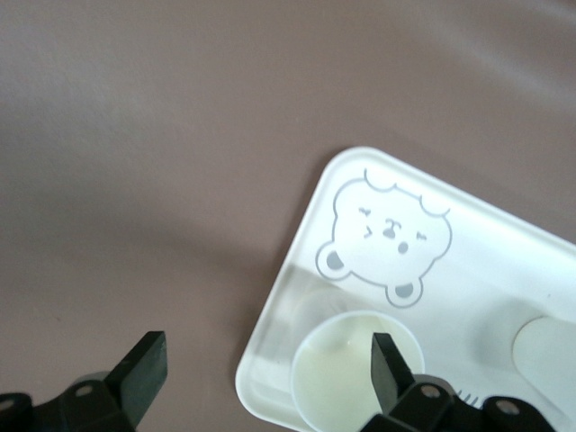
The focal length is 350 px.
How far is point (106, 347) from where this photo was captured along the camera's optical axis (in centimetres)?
25.8

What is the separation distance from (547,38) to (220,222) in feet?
0.978

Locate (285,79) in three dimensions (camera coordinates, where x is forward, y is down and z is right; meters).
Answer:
(0.259, -0.104, -0.004)

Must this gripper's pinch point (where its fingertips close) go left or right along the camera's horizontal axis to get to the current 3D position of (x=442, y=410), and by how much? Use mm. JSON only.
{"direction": "right", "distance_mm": 52}

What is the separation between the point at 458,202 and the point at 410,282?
7.4 cm

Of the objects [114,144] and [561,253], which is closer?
[114,144]

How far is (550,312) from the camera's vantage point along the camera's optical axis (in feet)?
0.966

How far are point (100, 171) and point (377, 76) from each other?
217 mm

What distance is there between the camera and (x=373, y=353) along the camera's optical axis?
146 mm

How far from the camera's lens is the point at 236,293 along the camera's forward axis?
267mm

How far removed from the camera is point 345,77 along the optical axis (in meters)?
0.263

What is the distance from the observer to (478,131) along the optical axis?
278 mm

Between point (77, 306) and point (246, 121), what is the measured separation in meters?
0.184

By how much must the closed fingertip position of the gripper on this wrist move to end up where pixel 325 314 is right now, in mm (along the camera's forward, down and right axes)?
(84, 5, 35)

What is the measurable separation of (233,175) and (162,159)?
5.2cm

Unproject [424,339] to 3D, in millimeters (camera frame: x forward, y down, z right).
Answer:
(283, 98, 109)

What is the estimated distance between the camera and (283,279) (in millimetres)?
265

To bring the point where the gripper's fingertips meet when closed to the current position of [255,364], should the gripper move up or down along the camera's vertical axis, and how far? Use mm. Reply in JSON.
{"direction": "down", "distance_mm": 47}

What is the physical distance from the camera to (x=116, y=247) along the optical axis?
0.254m

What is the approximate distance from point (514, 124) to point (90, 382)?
0.326m

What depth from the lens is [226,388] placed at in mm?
271

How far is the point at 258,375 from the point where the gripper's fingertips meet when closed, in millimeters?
116

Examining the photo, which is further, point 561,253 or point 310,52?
point 561,253

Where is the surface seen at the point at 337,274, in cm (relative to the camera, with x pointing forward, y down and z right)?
(27.1, 4.2, 3.6)

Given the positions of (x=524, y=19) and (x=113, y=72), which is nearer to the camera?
(x=113, y=72)
